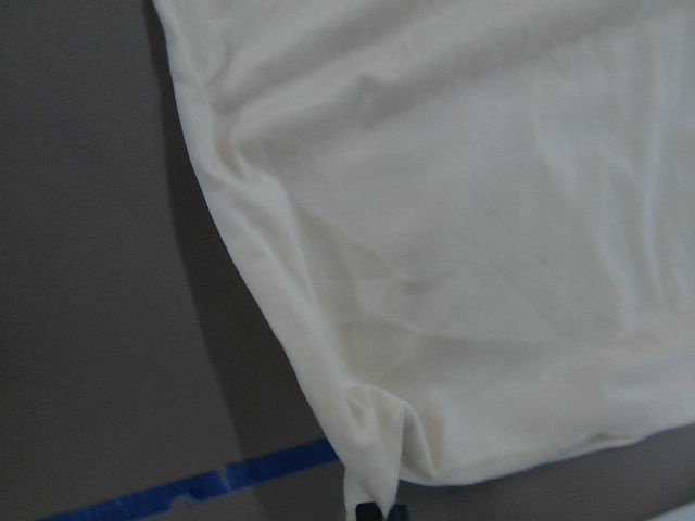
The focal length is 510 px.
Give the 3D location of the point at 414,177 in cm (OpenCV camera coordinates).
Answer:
(2.7, -3.5, 20.3)

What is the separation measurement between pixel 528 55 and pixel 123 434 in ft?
0.713

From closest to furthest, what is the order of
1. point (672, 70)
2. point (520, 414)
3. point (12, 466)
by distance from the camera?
point (12, 466) → point (520, 414) → point (672, 70)

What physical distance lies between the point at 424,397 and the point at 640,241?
123 mm

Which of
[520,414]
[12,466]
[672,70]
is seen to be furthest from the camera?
[672,70]

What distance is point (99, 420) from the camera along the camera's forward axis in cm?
17.7

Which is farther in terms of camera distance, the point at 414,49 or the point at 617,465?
the point at 617,465

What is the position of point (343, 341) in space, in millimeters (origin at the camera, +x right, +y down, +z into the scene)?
(-2, 30, 195)

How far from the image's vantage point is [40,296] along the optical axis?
171 mm

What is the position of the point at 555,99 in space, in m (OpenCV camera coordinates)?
(0.090, -0.071, 0.219)

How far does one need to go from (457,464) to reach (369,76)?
0.155 metres

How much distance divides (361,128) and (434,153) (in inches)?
1.28

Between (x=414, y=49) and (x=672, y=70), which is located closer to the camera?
(x=414, y=49)

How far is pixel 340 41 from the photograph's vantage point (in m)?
0.189

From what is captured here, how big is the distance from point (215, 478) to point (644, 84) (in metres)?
0.248

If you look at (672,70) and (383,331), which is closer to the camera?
(383,331)

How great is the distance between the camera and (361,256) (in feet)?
0.643

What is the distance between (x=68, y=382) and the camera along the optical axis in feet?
0.571

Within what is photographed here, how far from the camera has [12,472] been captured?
0.171 metres

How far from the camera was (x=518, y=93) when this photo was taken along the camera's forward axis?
214 mm

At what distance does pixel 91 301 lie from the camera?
175 mm

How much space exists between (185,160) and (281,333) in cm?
7.2

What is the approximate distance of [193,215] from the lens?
0.182 metres
